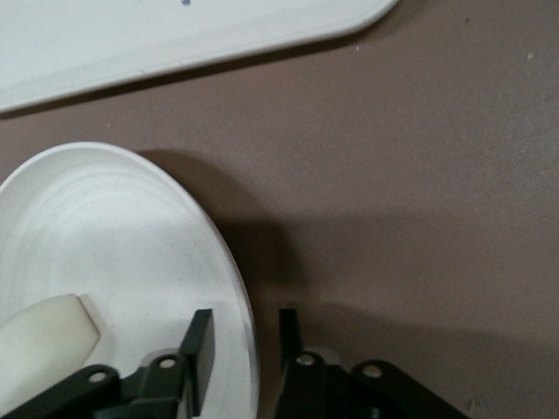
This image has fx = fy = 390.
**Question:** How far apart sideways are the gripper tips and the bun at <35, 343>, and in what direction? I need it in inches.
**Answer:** left: 4.2 in

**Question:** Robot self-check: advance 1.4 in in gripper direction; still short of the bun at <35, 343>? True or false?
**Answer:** false

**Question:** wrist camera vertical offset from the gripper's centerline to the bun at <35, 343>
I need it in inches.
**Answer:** down: 0.8 in

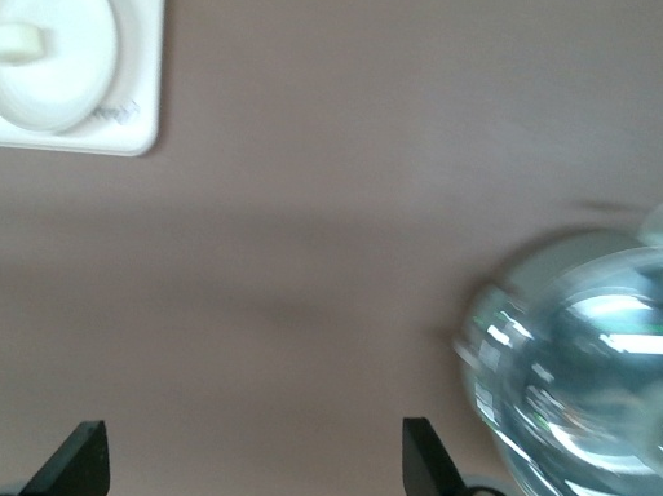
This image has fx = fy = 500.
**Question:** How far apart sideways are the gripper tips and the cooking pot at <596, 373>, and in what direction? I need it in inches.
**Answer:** right: 11.4 in

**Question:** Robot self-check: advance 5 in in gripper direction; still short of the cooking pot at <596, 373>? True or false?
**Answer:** true

